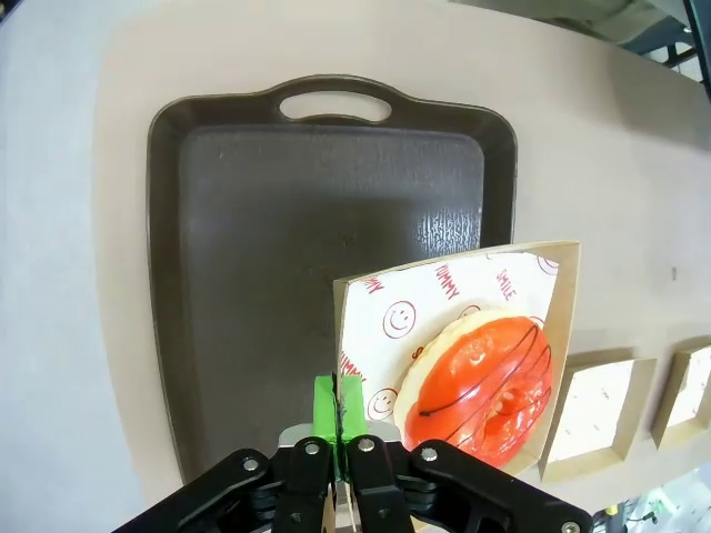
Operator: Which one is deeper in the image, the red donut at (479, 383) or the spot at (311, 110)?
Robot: spot at (311, 110)
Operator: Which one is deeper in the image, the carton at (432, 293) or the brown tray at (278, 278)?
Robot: brown tray
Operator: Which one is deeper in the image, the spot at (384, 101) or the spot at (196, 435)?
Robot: spot at (196, 435)
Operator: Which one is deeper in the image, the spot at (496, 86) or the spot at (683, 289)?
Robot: spot at (683, 289)
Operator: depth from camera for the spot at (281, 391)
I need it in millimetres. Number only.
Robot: 342
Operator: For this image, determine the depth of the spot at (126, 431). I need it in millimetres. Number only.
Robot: 343
